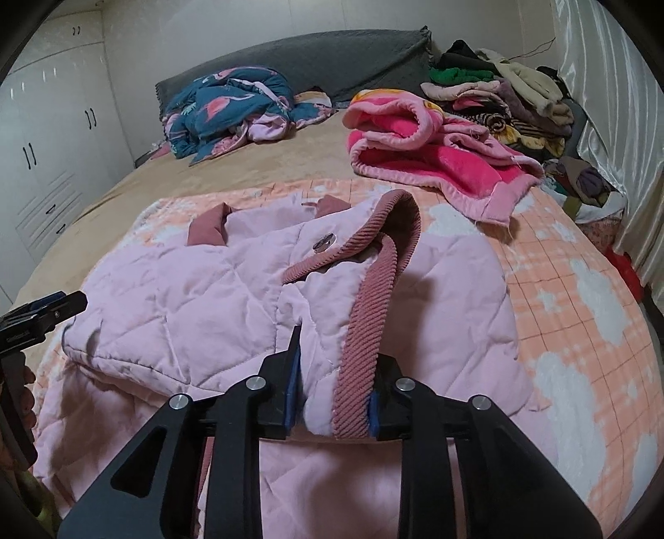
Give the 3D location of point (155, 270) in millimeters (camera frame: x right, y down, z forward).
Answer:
(-177, -1, 214)

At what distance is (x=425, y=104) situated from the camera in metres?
0.56

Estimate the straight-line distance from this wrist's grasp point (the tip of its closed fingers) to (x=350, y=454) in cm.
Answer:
8.3

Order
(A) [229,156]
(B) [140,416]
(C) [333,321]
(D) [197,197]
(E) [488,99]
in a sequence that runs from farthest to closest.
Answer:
1. (E) [488,99]
2. (A) [229,156]
3. (D) [197,197]
4. (B) [140,416]
5. (C) [333,321]

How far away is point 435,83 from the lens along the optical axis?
124.1cm

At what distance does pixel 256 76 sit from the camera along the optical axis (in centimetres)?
99.5

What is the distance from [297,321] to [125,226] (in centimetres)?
74.5

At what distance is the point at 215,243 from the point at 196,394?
0.748 feet

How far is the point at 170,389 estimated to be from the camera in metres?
0.13

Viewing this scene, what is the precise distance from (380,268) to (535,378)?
0.20 m

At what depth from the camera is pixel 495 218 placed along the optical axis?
296 mm

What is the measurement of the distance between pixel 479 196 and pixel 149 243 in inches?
24.40

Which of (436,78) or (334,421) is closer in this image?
(334,421)

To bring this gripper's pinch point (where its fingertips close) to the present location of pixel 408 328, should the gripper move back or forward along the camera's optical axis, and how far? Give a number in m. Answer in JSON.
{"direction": "forward", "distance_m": 0.044}

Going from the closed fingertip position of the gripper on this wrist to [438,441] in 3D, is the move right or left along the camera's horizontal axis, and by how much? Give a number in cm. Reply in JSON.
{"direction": "right", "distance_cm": 2.5}

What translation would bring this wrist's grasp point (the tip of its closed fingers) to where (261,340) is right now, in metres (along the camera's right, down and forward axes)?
(-0.041, 0.003, 0.011)

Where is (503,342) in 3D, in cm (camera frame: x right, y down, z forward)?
(13.0, 5.3, 15.6)

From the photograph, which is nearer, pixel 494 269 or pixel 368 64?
pixel 494 269

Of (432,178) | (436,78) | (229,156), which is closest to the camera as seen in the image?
(432,178)

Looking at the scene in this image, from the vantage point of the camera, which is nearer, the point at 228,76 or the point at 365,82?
the point at 228,76

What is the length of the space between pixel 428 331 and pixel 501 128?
4.664ft

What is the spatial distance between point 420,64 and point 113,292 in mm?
1972

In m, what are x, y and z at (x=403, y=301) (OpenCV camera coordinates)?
(0.057, 0.022, 0.192)

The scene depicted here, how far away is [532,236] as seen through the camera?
0.31 meters

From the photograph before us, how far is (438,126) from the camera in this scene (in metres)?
0.44

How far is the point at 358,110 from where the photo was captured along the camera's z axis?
558 millimetres

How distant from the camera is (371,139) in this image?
48.5 cm
